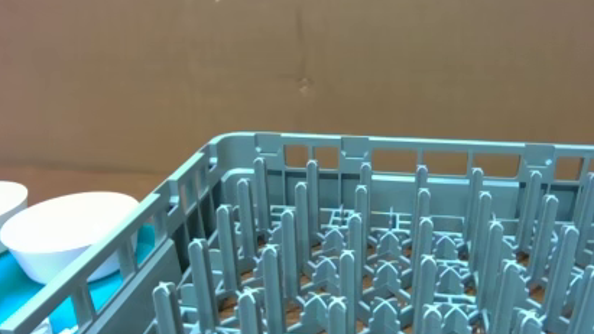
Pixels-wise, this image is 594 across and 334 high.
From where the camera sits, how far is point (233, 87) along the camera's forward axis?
628mm

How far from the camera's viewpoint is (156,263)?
37.2cm

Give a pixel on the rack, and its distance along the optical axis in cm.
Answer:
[427,317], 24.8 cm

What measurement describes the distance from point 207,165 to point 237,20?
0.705 feet

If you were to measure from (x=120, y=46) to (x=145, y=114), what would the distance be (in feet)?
0.304

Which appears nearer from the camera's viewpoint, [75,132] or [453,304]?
[453,304]

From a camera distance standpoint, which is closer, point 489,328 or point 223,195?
point 489,328

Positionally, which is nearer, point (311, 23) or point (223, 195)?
point (223, 195)

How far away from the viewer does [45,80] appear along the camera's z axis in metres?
0.696

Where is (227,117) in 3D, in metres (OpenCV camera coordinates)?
(-0.092, -0.065, 0.646)

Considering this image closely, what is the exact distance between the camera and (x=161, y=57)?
2.096ft

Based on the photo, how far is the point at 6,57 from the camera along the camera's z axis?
27.48 inches

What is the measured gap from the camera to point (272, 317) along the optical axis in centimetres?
33.6

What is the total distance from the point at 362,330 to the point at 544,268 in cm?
18.2

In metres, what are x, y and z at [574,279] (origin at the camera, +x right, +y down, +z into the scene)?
(0.229, 0.093, 0.363)

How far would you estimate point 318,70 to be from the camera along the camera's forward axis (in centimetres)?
59.2

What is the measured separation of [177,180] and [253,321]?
0.588ft

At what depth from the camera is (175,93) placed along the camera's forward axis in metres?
0.652
